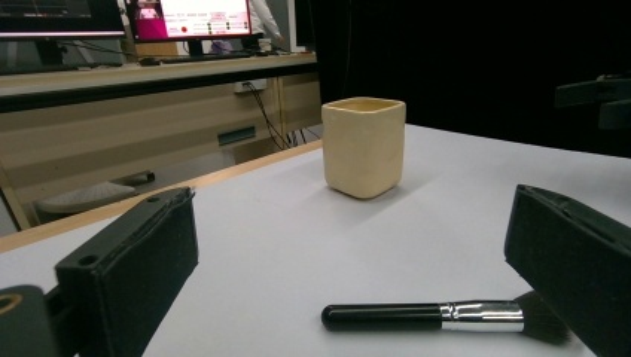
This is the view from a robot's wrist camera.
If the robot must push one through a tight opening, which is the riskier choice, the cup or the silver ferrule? The cup
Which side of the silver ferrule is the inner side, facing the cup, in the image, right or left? Left
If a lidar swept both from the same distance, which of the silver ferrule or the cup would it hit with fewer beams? The silver ferrule
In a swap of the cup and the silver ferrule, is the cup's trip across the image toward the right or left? Right
